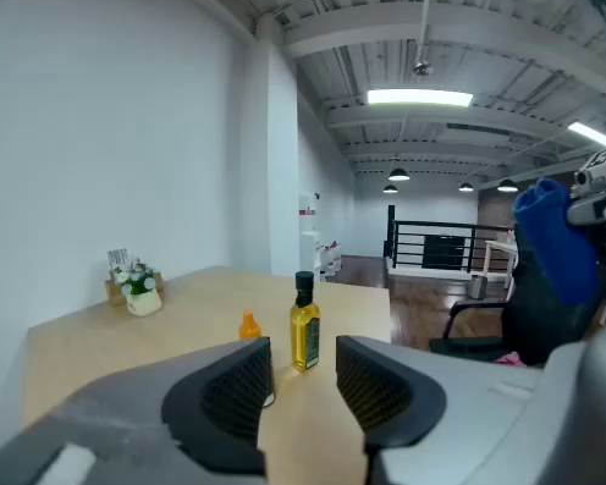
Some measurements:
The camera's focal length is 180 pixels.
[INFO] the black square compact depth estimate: not in this picture
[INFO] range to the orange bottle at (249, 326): 24.7 centimetres
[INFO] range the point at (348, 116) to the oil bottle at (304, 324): 336.8 centimetres
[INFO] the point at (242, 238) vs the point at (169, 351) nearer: the point at (169, 351)
